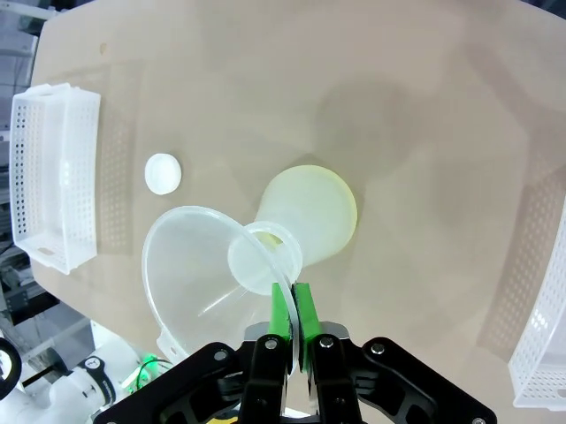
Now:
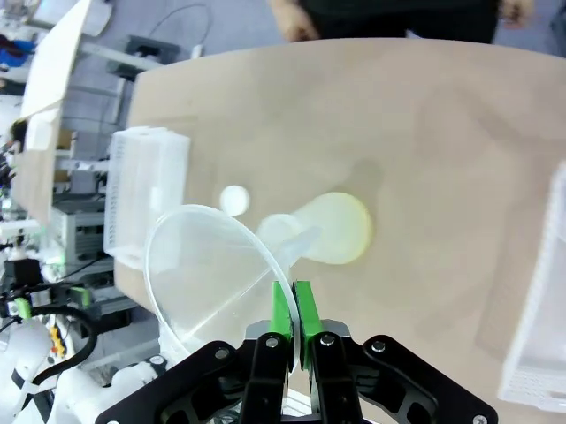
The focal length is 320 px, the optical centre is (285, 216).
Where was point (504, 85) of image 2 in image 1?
[524, 43]
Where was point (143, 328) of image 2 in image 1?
hidden
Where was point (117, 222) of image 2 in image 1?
[25, 206]
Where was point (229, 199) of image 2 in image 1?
[156, 172]
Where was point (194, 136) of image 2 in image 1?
[106, 92]
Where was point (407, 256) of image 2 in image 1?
[402, 247]
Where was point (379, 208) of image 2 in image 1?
[367, 185]
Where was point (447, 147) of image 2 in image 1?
[458, 109]
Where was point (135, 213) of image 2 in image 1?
[43, 194]
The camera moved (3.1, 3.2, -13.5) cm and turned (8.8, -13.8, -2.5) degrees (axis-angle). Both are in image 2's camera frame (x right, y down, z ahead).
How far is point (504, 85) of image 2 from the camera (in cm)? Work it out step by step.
Same point in image 1: (524, 43)
Lens distortion: too large to triangulate
Depth by eye: about 33.2 cm
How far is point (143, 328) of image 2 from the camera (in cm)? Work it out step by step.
Same point in image 1: hidden, so can't triangulate
Depth by eye: about 219.0 cm
